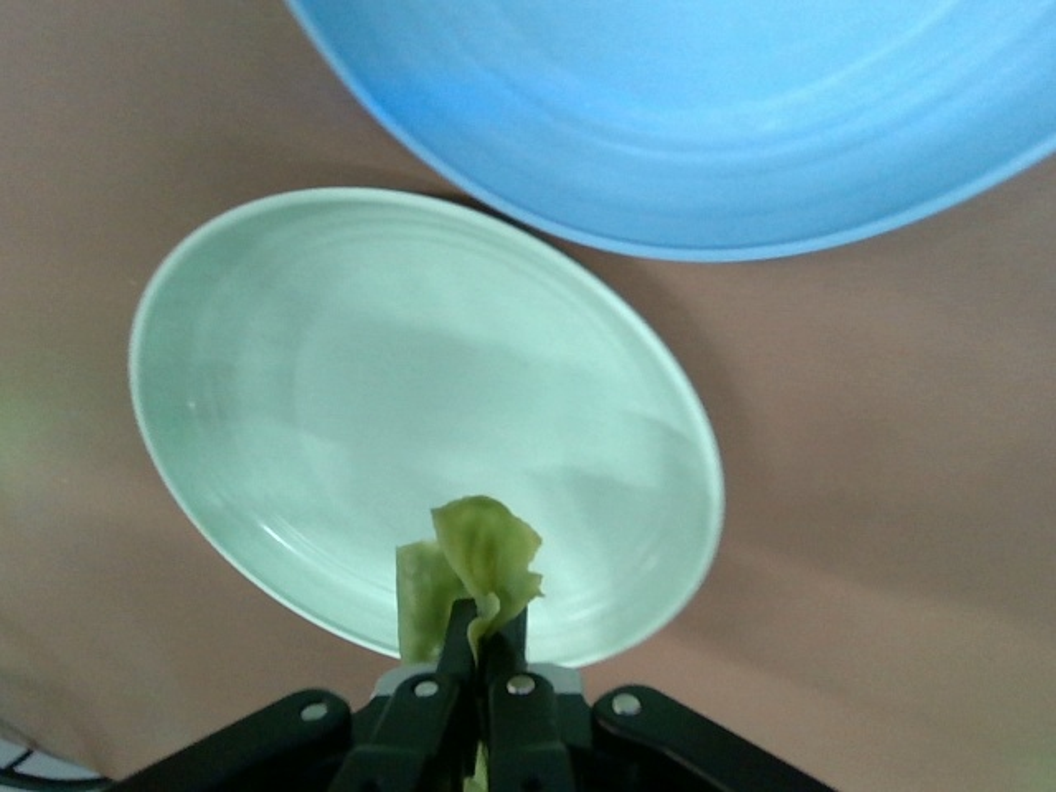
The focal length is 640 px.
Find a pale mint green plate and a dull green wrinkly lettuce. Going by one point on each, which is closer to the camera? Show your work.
Pale mint green plate: at (332, 398), depth ≈ 22.4 cm
Dull green wrinkly lettuce: at (474, 570), depth ≈ 15.3 cm
Comparison: 15.3 < 22.4
Closer to the camera: dull green wrinkly lettuce
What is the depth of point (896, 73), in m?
0.13
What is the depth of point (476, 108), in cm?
15.0
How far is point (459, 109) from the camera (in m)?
0.15
